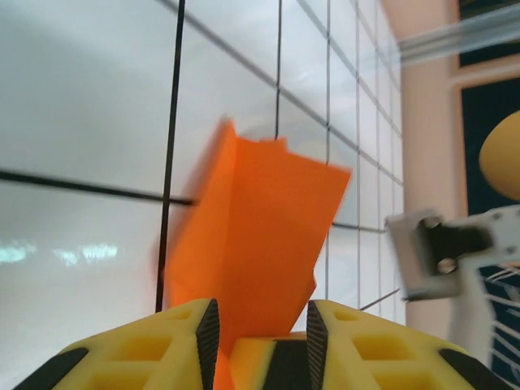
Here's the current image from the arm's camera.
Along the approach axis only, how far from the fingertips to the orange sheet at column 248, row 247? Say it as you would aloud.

nine centimetres

